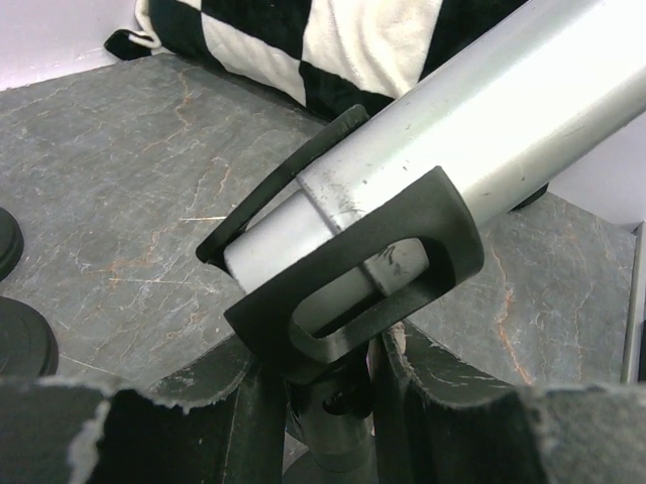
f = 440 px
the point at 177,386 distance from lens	2.8 inches.
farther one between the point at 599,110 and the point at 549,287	The point at 549,287.
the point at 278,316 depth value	3.2 inches.
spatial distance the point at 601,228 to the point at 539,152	22.7 inches.
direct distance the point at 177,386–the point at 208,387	0.2 inches.
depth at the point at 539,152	3.3 inches.
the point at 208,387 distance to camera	2.8 inches.
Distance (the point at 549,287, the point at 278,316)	17.7 inches.
